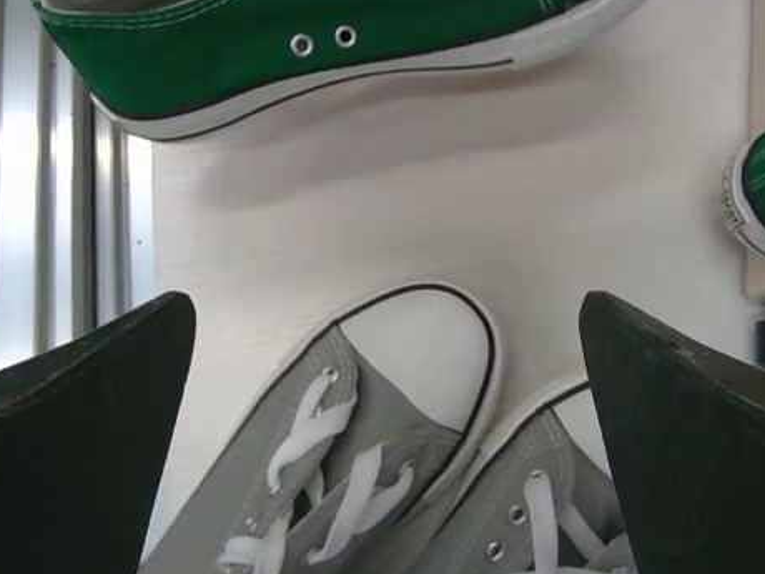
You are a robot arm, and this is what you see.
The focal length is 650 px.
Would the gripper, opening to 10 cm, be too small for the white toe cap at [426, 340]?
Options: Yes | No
No
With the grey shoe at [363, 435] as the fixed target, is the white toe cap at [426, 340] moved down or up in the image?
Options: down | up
down
